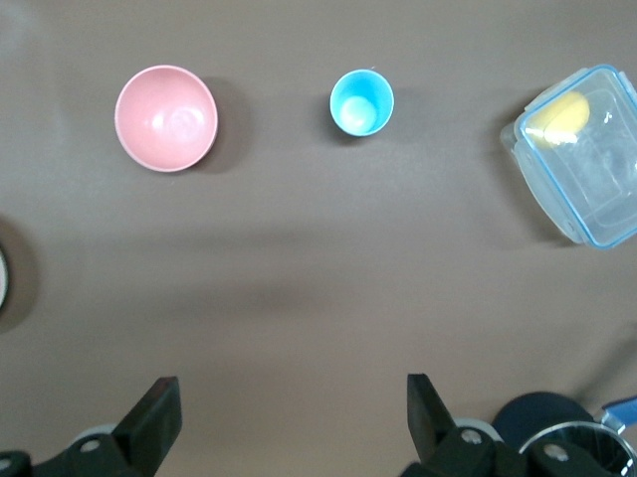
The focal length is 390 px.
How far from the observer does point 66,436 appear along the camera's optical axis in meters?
0.61

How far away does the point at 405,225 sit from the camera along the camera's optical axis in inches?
21.75

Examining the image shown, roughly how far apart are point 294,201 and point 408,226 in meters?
0.17

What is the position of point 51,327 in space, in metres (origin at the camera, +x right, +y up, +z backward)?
(-0.420, -0.136, -0.594)

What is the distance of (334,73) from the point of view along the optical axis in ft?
1.75

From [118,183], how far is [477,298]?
1.813 ft

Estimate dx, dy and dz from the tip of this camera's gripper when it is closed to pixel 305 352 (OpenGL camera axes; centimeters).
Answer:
(-1.3, -10.9, -41.5)

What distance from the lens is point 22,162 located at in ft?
1.86

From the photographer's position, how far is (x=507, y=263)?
55.2 centimetres

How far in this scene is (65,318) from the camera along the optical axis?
23.28 inches

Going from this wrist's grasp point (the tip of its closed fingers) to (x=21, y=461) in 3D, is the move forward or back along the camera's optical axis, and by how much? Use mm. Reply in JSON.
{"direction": "back", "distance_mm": 66}

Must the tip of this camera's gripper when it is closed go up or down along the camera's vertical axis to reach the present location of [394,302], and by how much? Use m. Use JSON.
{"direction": "down", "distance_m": 0.032}

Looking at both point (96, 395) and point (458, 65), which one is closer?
point (458, 65)

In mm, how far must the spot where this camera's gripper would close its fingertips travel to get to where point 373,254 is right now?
407

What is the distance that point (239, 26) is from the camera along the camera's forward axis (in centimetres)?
53.2

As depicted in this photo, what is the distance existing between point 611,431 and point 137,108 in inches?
29.55

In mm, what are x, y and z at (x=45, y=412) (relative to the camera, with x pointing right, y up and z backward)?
(-441, -277, -610)

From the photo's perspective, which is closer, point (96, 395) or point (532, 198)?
point (532, 198)

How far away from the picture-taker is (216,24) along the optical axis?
0.53m

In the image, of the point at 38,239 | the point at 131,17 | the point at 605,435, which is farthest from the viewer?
the point at 38,239

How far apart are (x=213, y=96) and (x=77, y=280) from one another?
34.8cm

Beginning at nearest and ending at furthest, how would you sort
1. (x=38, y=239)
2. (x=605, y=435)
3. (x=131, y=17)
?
(x=605, y=435)
(x=131, y=17)
(x=38, y=239)

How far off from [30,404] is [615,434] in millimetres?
851

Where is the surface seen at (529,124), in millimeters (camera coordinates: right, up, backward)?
(258, 143, -474)

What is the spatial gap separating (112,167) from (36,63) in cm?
18.2

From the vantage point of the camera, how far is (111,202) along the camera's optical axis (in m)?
0.57

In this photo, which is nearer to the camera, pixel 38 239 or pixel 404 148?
pixel 404 148
